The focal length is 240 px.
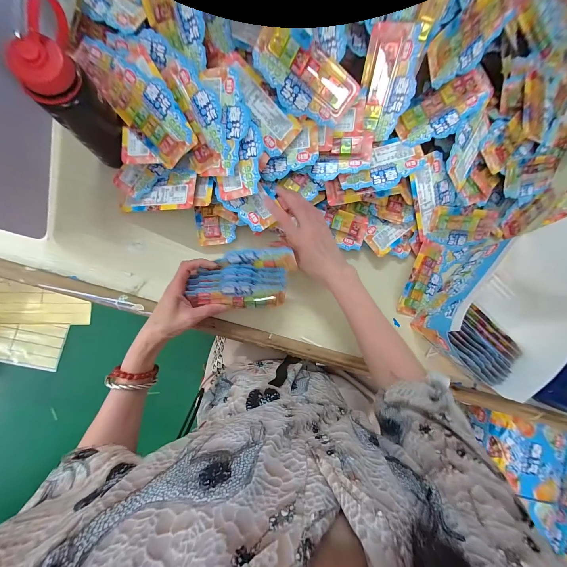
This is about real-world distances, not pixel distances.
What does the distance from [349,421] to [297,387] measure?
11.7 cm

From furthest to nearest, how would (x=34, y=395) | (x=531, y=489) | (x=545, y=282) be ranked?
(x=34, y=395) > (x=531, y=489) > (x=545, y=282)

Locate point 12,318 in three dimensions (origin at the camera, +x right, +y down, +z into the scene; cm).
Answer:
(-105.9, 13.7, 93.0)

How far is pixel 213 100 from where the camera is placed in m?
0.34

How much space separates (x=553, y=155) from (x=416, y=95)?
0.34m

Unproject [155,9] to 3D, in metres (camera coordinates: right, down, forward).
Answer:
(-0.173, -0.371, 0.322)

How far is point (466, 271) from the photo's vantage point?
1.448 feet

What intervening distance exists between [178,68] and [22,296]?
3.606ft

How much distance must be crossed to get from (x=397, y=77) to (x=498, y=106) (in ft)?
0.92

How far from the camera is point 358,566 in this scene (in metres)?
0.15

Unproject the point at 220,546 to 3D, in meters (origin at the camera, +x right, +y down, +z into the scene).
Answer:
(-0.037, 0.154, 0.140)

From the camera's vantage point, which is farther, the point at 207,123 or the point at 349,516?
the point at 207,123

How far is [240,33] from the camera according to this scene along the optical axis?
337 mm

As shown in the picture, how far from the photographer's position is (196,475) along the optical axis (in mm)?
192

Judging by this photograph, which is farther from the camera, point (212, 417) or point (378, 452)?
point (212, 417)

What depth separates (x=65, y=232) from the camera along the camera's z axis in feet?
1.29

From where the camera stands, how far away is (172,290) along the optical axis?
1.077ft

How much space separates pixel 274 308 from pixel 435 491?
0.30 meters

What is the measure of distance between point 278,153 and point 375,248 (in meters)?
0.24

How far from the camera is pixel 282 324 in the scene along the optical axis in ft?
1.42

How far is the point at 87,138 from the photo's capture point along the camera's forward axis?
1.091 feet

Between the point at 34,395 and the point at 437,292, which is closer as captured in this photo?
the point at 437,292

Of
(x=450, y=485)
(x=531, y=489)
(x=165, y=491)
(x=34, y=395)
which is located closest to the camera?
(x=165, y=491)
